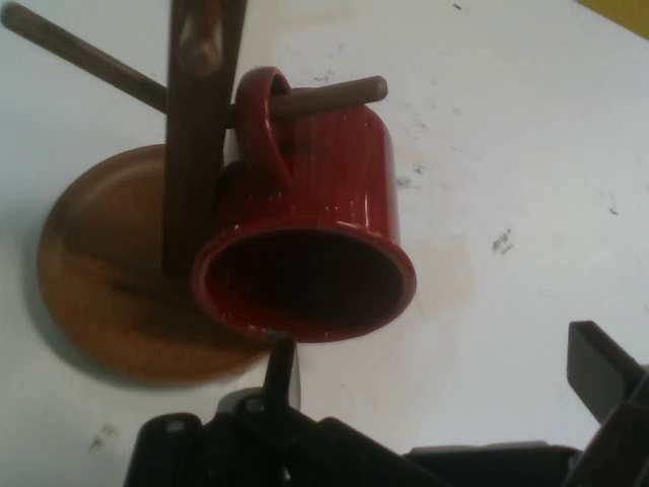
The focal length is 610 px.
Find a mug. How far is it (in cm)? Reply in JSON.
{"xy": [302, 261], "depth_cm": 33.1}
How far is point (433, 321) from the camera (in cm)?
38.5
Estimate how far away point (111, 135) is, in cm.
39.6
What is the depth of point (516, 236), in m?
0.433
